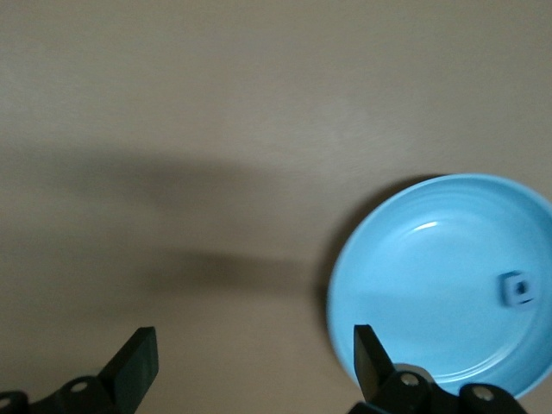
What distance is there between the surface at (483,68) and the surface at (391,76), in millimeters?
~74 millimeters
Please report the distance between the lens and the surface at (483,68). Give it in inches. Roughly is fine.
~10 inches
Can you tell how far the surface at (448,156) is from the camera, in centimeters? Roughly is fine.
~27 centimeters
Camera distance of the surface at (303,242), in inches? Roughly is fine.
~11 inches
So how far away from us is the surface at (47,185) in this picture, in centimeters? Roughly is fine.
~25 centimeters
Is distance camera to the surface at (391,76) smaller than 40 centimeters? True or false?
true
